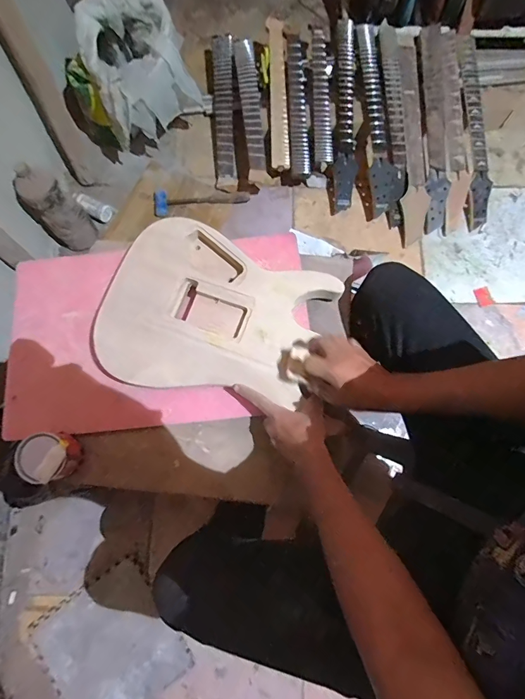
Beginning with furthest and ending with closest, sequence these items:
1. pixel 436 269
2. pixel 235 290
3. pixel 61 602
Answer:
pixel 436 269 → pixel 61 602 → pixel 235 290

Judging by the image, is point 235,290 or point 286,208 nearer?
point 235,290

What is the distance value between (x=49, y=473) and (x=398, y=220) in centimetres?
110.8

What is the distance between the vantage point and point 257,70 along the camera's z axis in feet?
3.925

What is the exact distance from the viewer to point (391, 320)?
1.822ft

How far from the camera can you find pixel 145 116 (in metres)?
1.013

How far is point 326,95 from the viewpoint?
45.92 inches

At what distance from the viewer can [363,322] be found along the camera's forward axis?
56.4 centimetres

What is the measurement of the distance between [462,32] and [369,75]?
0.339 m

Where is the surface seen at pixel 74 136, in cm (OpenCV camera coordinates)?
(-55.2, -62.6, 107.8)

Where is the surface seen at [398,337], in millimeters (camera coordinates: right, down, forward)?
(204, -18, 549)

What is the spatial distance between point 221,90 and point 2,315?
0.962 metres

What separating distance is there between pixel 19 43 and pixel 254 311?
922mm

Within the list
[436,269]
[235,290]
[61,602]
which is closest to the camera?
[235,290]

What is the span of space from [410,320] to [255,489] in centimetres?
36.6

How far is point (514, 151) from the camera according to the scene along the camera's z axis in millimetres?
1199

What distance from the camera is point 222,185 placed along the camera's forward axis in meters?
1.170

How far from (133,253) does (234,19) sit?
49.30 inches

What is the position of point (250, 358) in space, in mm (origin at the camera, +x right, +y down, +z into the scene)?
(-19, 15, 594)

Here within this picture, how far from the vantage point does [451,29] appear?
46.49 inches

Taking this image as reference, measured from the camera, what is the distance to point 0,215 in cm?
102.8

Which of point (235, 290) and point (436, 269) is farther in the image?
point (436, 269)
